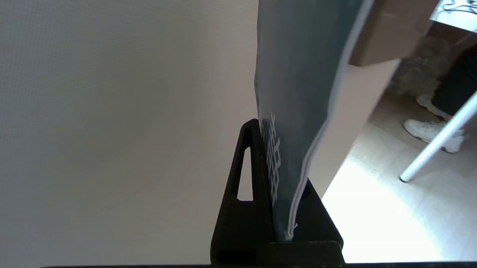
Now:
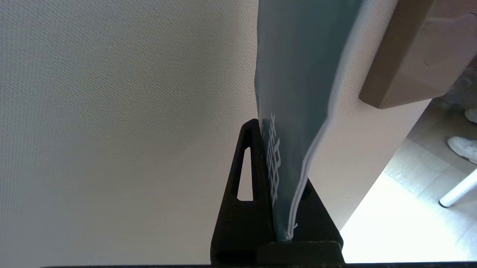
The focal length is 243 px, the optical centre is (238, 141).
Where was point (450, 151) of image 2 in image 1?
[406, 132]
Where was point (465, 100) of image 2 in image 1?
[416, 87]
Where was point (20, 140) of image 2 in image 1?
[42, 79]
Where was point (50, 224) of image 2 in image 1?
[58, 183]
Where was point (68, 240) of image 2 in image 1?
[73, 204]
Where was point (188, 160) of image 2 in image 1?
[196, 114]
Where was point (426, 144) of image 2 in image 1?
[386, 128]
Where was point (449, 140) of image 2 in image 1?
[405, 123]
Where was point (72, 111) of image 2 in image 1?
[96, 49]
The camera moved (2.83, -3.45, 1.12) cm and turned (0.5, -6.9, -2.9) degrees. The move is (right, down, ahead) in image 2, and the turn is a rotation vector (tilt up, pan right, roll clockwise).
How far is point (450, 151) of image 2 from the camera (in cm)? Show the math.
Same point in image 1: (406, 132)
Lens distortion: small
Without the rotation = (406, 132) rotated by (-0.5, 6.9, 2.9) degrees = (454, 143)
Disparity in y = 143 − 151 = -8 px, too small to triangulate
Depth ≈ 126.6 cm
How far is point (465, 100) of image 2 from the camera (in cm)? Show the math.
Same point in image 1: (416, 87)
Lens distortion: small
Without the rotation = (416, 87) rotated by (-0.5, 6.9, 2.9) degrees = (468, 94)
Disparity in y = 94 − 100 = -6 px, too small to triangulate
Depth ≈ 139.7 cm
